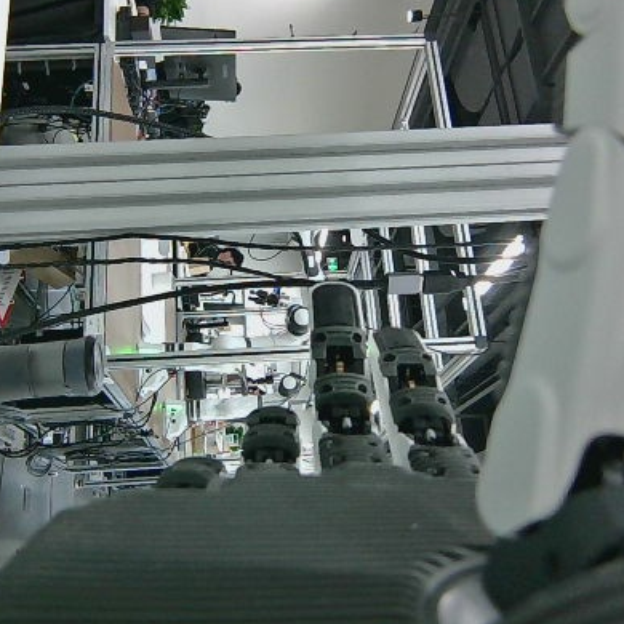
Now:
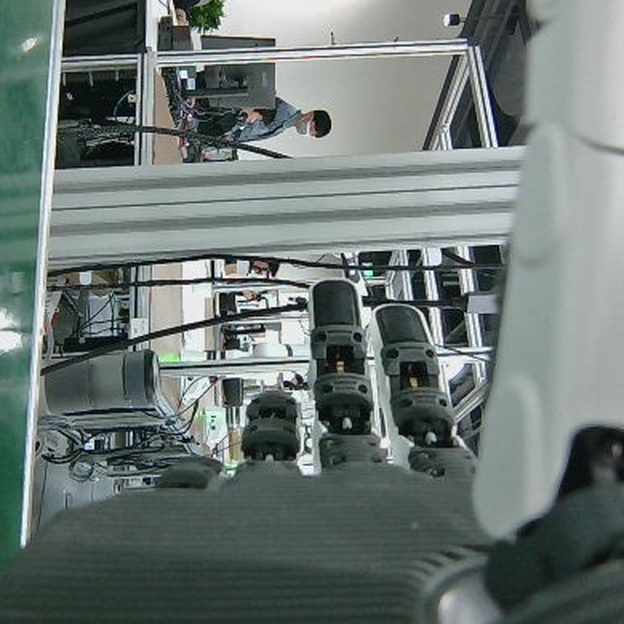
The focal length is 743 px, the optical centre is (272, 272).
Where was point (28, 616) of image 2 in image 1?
on the gripper
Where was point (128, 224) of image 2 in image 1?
[48, 203]
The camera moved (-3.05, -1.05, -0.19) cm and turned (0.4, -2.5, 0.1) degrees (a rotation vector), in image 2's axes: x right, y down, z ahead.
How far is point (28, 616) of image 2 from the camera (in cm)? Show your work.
Match in image 1: it moves with the camera, so can't triangulate
Depth ≈ 8.0 cm
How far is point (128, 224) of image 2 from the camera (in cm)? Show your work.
Match in image 1: (48, 203)
Lens distortion: small
Without the rotation = (48, 203) rotated by (-0.4, 2.5, -0.1) degrees = (83, 209)
Shift in x = 83 - 128 = -45 px
Pixels from centre = 83 - 272 = -189 px
Depth = (focal length × move right - pixels from centre × move ahead) / shift = (743 × (-3.05) - (-189) × (-0.19)) / (-45) = (-2266.15 - 35.91) / (-45) = -2302.06 / (-45) = 51.2 cm
